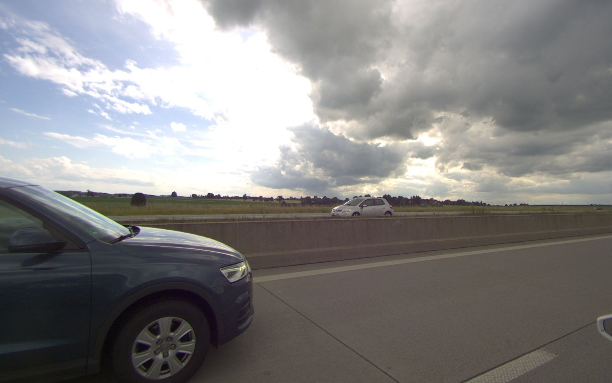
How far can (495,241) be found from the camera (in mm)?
10446

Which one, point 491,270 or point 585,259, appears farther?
point 585,259

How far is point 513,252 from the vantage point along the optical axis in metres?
8.57

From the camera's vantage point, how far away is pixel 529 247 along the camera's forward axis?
9.39 meters

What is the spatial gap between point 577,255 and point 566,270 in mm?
2408

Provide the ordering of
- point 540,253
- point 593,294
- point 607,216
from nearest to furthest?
point 593,294 < point 540,253 < point 607,216

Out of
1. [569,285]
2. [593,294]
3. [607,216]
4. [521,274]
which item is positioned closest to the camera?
[593,294]

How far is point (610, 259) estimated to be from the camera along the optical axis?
783cm

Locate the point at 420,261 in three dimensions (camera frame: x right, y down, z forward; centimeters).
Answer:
(250, 145, 698)

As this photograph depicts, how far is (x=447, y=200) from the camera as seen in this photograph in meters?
46.2

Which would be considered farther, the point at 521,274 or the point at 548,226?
the point at 548,226

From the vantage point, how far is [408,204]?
21.1 metres

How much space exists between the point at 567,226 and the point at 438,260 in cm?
1031

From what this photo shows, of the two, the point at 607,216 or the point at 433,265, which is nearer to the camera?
the point at 433,265

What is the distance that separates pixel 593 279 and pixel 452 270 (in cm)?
249

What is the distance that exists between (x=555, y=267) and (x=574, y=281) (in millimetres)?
1241

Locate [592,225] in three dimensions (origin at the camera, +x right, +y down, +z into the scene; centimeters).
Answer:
(1341, 144, 1480)

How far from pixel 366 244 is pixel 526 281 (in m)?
3.26

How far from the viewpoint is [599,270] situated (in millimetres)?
6615

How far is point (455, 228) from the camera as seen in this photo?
31.7ft

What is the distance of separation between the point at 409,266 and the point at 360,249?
1.37 metres

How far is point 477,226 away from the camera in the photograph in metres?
10.2

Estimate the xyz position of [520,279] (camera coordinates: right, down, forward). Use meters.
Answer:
(3.91, 1.51, 5.79)
